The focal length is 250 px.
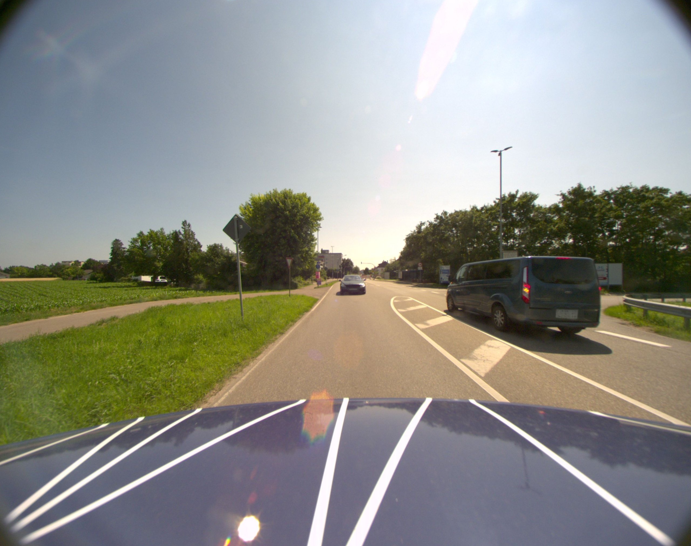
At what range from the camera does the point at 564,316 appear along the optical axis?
453 cm

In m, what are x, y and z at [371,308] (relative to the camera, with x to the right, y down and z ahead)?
(1.21, 1.68, 11.50)

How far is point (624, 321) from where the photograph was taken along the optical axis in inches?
168

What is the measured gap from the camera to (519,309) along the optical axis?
574 cm

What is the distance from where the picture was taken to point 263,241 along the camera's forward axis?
35.2 metres

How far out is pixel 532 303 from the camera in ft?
17.4

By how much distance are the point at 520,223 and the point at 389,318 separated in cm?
2955

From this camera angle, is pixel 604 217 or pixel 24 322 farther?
pixel 604 217

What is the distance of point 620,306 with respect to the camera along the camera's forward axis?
4318 millimetres

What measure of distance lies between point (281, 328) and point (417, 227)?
44.9 metres

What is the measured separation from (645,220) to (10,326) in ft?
159

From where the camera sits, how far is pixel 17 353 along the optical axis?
553cm

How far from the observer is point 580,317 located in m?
4.40

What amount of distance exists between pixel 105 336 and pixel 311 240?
30.3m

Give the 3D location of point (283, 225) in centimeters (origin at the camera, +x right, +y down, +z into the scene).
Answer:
(-909, -706, 3639)

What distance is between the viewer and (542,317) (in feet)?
16.4

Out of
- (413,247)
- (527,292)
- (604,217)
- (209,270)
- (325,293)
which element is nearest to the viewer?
(527,292)

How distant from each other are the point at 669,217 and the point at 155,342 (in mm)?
48478

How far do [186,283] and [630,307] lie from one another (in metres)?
57.8

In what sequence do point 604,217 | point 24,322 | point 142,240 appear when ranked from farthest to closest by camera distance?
point 142,240 > point 604,217 > point 24,322

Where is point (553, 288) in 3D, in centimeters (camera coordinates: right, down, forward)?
(413, 31, 485)

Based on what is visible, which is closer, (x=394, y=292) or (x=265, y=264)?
(x=394, y=292)

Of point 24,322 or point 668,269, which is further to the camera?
point 668,269
